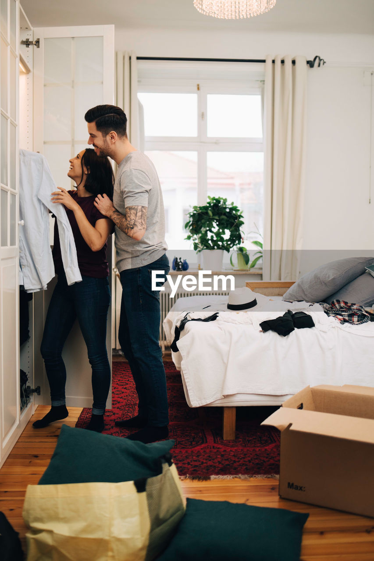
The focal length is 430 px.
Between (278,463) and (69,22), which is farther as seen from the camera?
(69,22)

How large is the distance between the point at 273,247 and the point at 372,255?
1.07 meters

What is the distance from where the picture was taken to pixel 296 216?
4160 millimetres

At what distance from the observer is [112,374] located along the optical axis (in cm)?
324

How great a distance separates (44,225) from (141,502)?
1.35 metres

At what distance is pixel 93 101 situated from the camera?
2.40 m

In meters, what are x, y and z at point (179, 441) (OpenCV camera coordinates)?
(-0.03, 0.75, 2.02)

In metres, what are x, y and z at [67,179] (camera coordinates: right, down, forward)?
(-0.68, -0.57, 2.45)

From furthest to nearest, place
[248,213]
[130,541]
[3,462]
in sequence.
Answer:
1. [248,213]
2. [3,462]
3. [130,541]

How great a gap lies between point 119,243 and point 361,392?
1.20m

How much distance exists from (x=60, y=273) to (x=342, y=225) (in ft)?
10.3

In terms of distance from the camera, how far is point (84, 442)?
51.9 inches

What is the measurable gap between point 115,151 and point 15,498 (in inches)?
56.6

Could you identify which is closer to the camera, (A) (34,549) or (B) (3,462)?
(A) (34,549)

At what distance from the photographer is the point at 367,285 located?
263 centimetres

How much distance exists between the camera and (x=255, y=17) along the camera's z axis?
3.87 metres

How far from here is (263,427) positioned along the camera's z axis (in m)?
2.19

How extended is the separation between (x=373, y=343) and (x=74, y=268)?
4.77 ft

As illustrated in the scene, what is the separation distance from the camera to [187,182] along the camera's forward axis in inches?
173

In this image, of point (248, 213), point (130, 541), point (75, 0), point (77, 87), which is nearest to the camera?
point (130, 541)

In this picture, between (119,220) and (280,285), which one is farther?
(280,285)

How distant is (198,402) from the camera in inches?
79.7

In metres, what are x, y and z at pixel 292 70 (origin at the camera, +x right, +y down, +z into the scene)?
(1.00, -1.99, 4.11)
